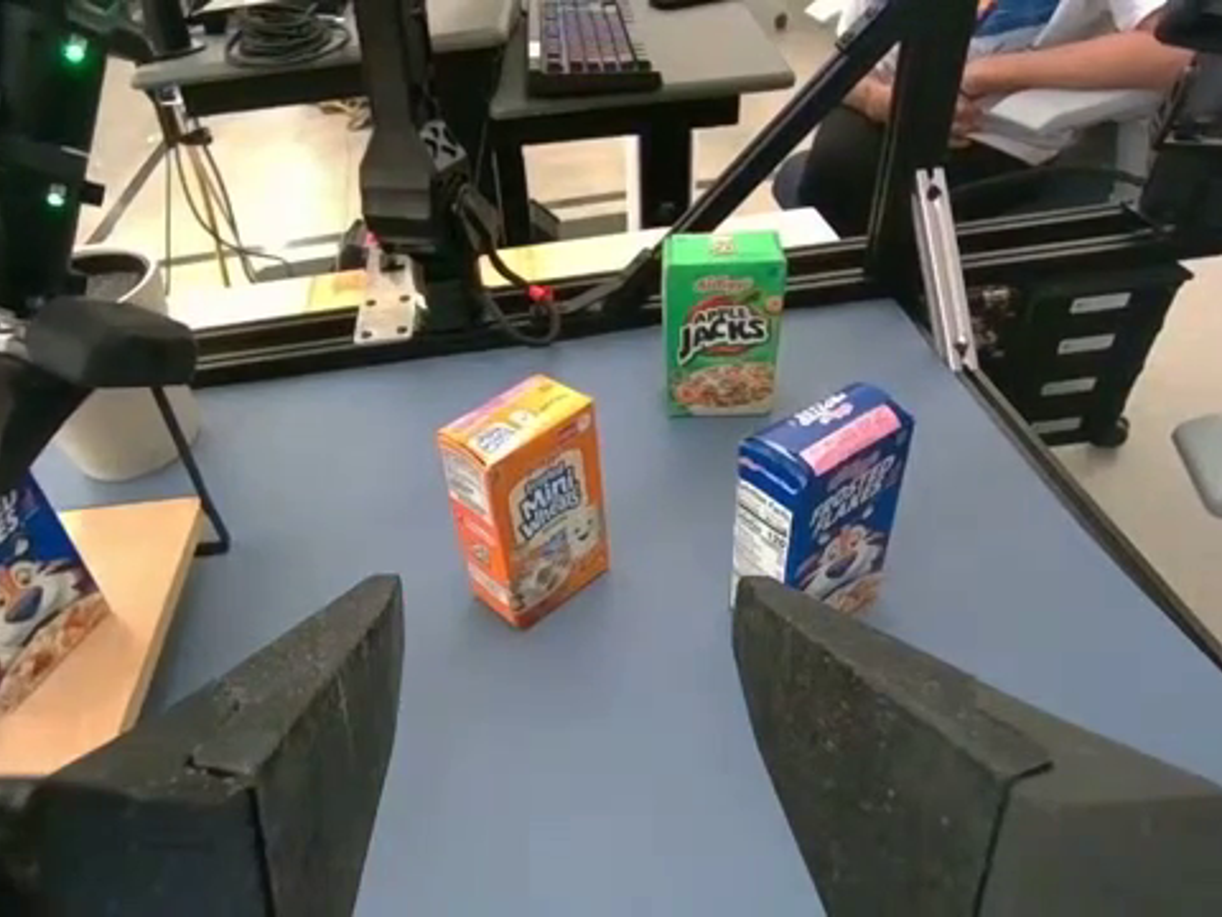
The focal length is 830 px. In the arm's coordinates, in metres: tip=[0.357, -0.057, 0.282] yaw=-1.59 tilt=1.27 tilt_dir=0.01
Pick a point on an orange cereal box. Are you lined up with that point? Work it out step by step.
Orange cereal box: at (520, 449)
Where the gripper would land, going straight down: below the image
Error right in the image: about -0.016 m
Error up in the image: about 0.245 m
Image right, in the arm's axes = (cos(yaw), sin(yaw)) = (cos(-1.59), sin(-1.59)) = (-0.019, -1.000)
Image up, in the arm's axes = (-sin(yaw), cos(yaw)) = (1.000, -0.019)
Move = error right * image right + error up * image up = -0.016 * (-0.019, -1.000) + 0.245 * (1.000, -0.019) = (0.245, 0.011) m
Target = tip + move = (0.357, -0.057) + (0.245, 0.011) = (0.602, -0.046) m
Distance to move = sqrt(0.245^2 + 0.011^2) = 0.245 m
Lined up (within 0.02 m)? 0.245 >= 0.02, so no
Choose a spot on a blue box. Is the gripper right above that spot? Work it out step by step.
Blue box: at (826, 459)
Where the gripper would land, going straight down: below the image
Error right in the image: about 0.118 m
Error up in the image: about 0.211 m
Image right, in the arm's axes = (cos(yaw), sin(yaw)) = (cos(-1.59), sin(-1.59)) = (-0.019, -1.000)
Image up, in the arm's axes = (-sin(yaw), cos(yaw)) = (1.000, -0.019)
Move = error right * image right + error up * image up = 0.118 * (-0.019, -1.000) + 0.211 * (1.000, -0.019) = (0.209, -0.122) m
Target = tip + move = (0.357, -0.057) + (0.209, -0.122) = (0.566, -0.179) m
Distance to move = sqrt(0.209^2 + (-0.122)^2) = 0.242 m
Lined up (within 0.02 m)? 0.242 >= 0.02, so no
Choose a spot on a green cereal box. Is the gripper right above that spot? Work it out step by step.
Green cereal box: at (724, 268)
Where the gripper would land, going straight down: below the image
Error right in the image: about 0.115 m
Error up in the image: about 0.403 m
Image right, in the arm's axes = (cos(yaw), sin(yaw)) = (cos(-1.59), sin(-1.59)) = (-0.019, -1.000)
Image up, in the arm's axes = (-sin(yaw), cos(yaw)) = (1.000, -0.019)
Move = error right * image right + error up * image up = 0.115 * (-0.019, -1.000) + 0.403 * (1.000, -0.019) = (0.401, -0.123) m
Target = tip + move = (0.357, -0.057) + (0.401, -0.123) = (0.758, -0.180) m
Distance to move = sqrt(0.401^2 + (-0.123)^2) = 0.419 m
Lined up (within 0.02 m)? 0.419 >= 0.02, so no
